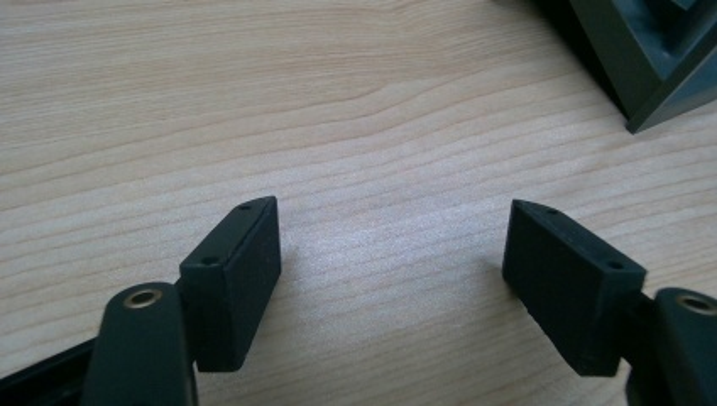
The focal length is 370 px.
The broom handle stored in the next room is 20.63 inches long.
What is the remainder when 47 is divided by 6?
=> The remainder is 5.
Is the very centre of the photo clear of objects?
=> Yes, it's clear.
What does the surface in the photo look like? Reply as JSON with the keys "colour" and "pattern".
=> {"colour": "light beige", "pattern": "wood grain"}
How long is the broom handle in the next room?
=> The broom handle is 20.63 inches long.
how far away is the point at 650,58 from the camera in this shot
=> That's 12.3cm.
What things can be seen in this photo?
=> Two black gripper fingers and part of a dark, angular object at the top right are in view.
